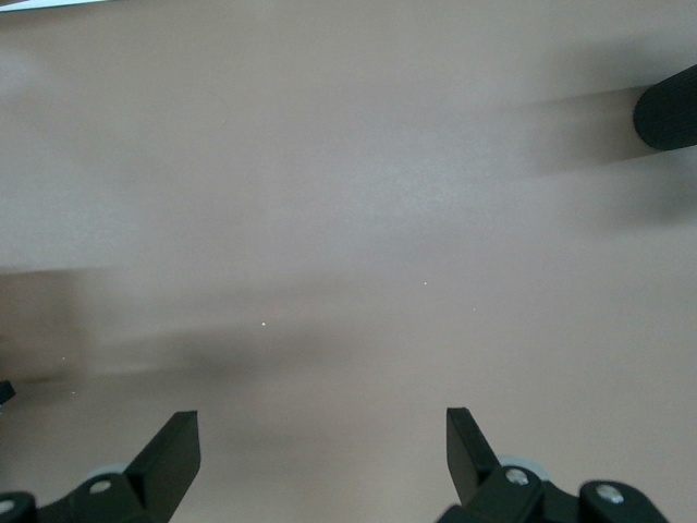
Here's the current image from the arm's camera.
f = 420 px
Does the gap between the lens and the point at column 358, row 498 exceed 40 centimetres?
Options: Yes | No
Yes

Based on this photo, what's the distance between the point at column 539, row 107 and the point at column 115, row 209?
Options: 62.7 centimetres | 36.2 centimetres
62.7 centimetres

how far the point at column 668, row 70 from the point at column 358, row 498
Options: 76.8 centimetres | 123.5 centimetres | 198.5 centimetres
76.8 centimetres

